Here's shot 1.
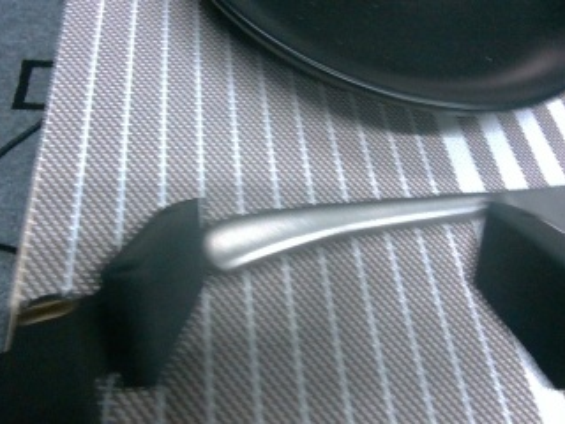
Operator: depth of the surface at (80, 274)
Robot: approx. 4.5 inches
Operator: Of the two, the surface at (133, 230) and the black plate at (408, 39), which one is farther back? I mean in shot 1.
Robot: the black plate at (408, 39)
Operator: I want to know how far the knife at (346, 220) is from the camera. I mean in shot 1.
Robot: approx. 5.3 inches
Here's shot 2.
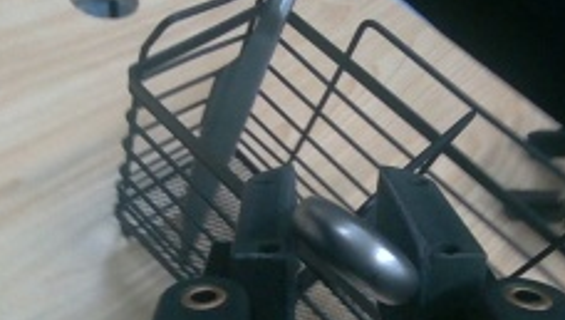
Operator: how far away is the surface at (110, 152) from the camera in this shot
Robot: approx. 12.6 inches
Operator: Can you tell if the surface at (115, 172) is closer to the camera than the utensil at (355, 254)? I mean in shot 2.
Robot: no
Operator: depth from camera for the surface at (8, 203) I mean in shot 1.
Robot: approx. 31.3 inches
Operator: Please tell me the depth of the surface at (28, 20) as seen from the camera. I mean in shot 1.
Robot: approx. 39.2 inches
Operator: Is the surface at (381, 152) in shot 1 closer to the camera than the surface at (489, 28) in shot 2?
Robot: yes
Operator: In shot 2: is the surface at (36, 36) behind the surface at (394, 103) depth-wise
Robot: yes
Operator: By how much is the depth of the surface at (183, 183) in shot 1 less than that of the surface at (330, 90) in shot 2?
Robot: 4.2 inches
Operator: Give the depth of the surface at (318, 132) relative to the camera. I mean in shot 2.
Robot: approx. 15.1 inches
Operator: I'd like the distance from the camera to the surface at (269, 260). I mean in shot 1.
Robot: approx. 5.0 inches
